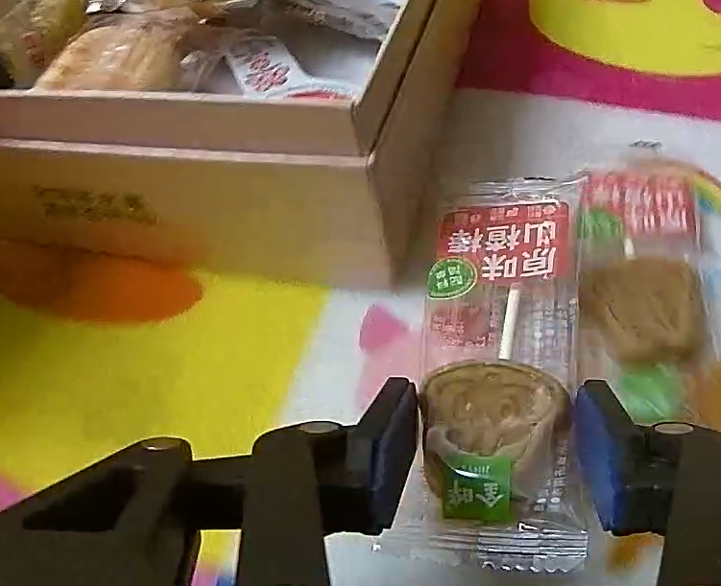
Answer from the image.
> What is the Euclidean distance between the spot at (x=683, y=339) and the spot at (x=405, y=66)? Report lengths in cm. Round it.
11
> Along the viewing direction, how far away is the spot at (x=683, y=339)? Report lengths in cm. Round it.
18
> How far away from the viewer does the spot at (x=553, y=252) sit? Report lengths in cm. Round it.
15
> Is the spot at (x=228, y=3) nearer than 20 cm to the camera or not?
Nope.
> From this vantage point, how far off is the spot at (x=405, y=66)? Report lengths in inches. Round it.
8
